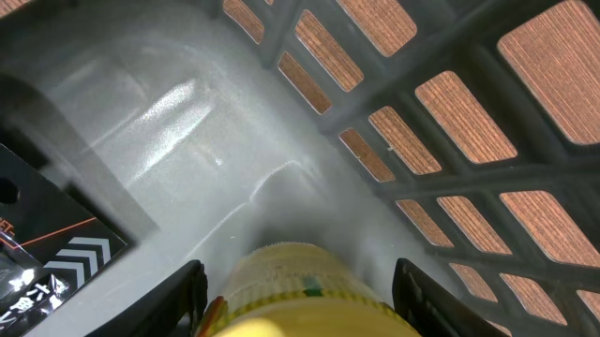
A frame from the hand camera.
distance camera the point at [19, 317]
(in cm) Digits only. 10.4
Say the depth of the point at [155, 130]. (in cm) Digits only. 12.1
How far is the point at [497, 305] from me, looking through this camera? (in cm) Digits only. 11.9
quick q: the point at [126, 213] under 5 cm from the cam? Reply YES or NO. NO.
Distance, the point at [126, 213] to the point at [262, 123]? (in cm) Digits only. 6.5
